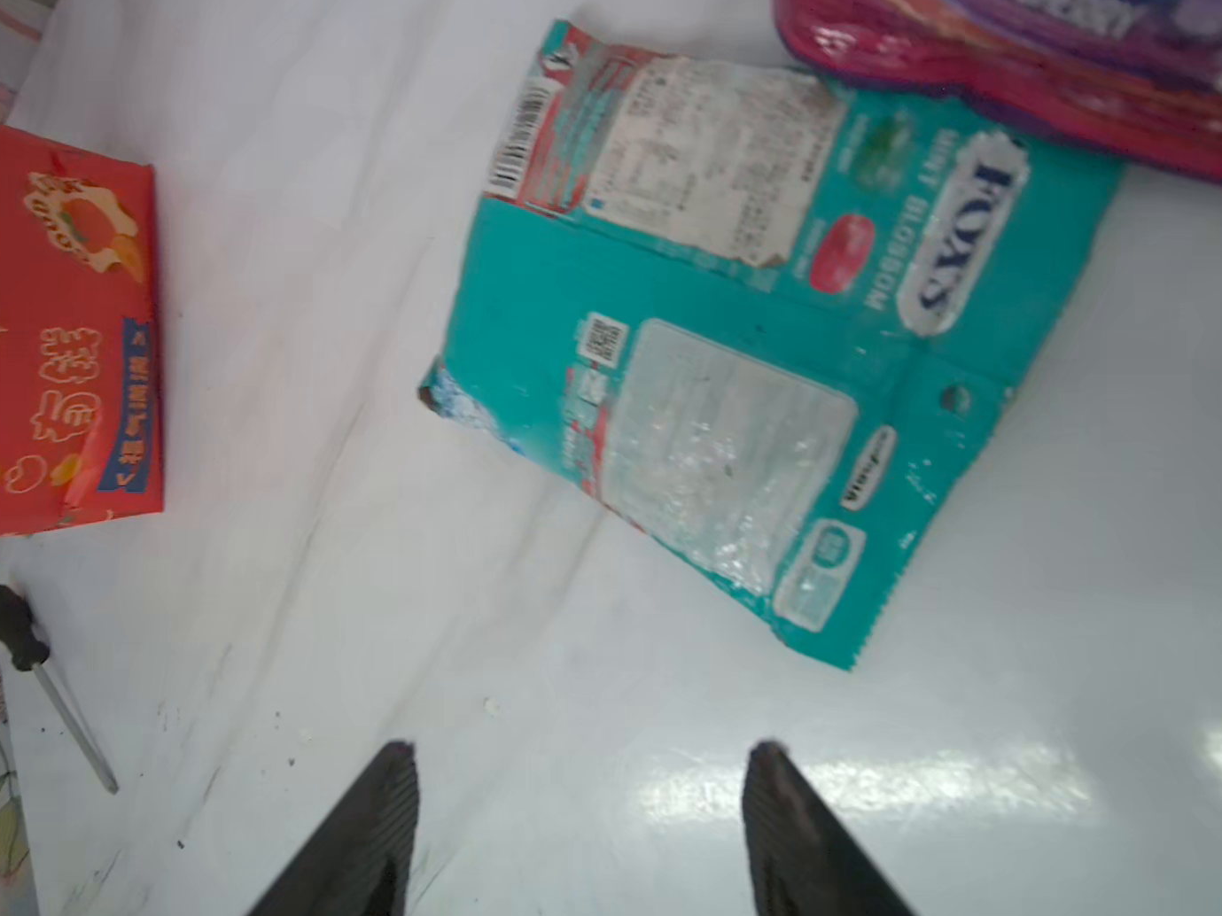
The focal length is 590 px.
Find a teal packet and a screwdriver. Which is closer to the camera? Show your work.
Teal packet: pixel (776, 263), depth ≈ 14.6 cm
Screwdriver: pixel (8, 617), depth ≈ 51.7 cm
Depths: 14.6 < 51.7
Closer to the camera: teal packet
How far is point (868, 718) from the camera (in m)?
0.162
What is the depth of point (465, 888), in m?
0.250
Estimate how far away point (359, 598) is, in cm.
28.0
